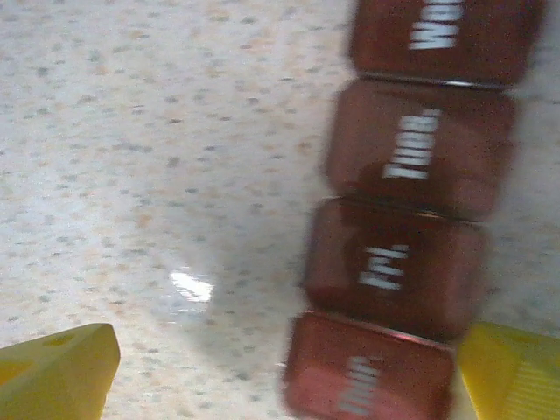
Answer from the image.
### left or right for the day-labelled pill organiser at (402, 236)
Right

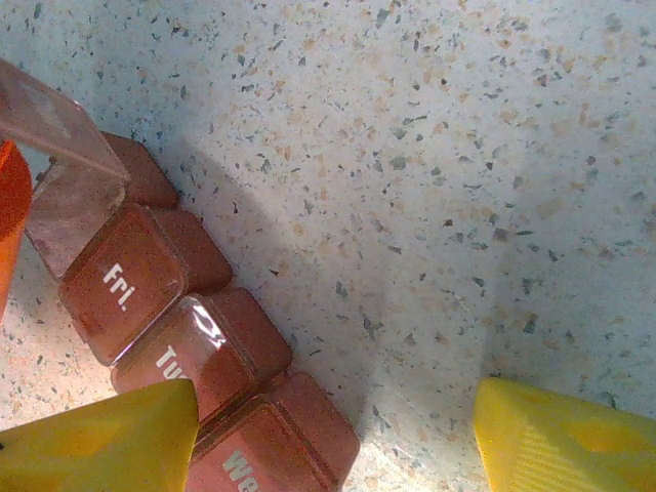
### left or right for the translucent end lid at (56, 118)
Left

